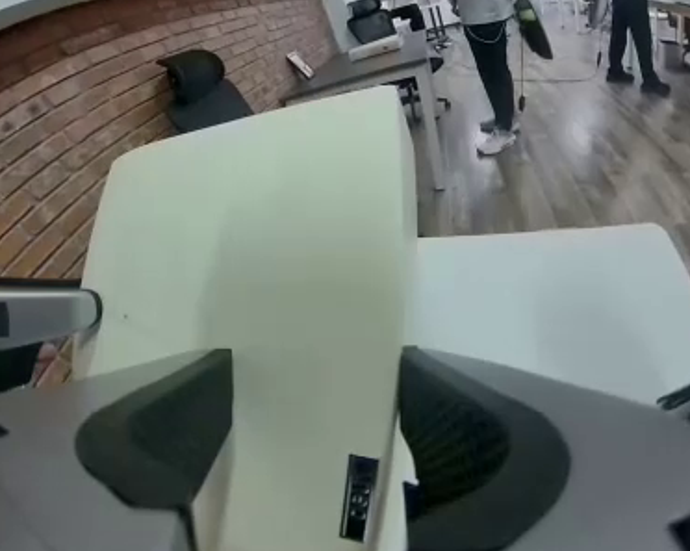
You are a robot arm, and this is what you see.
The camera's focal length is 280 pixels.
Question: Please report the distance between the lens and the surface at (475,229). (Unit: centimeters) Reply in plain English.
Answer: The surface at (475,229) has a depth from the camera of 133.4 centimeters.

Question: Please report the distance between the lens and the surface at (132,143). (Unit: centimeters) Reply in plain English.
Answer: The surface at (132,143) has a depth from the camera of 64.2 centimeters.

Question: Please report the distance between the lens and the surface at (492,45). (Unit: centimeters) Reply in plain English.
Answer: The surface at (492,45) has a depth from the camera of 115.9 centimeters.

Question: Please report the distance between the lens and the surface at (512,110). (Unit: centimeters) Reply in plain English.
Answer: The surface at (512,110) has a depth from the camera of 146.9 centimeters.

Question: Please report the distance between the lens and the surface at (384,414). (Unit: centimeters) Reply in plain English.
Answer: The surface at (384,414) has a depth from the camera of 9.0 centimeters.

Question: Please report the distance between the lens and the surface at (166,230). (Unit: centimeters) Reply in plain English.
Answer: The surface at (166,230) has a depth from the camera of 11.1 centimeters.

